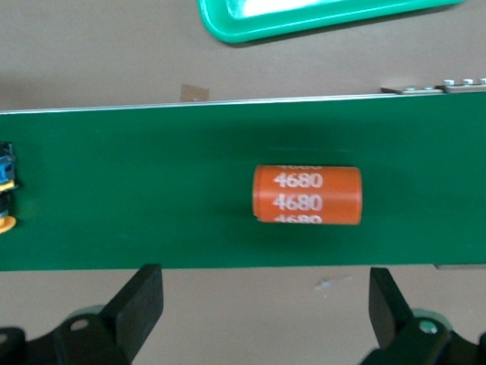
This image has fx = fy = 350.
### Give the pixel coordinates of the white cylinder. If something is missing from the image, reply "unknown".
unknown

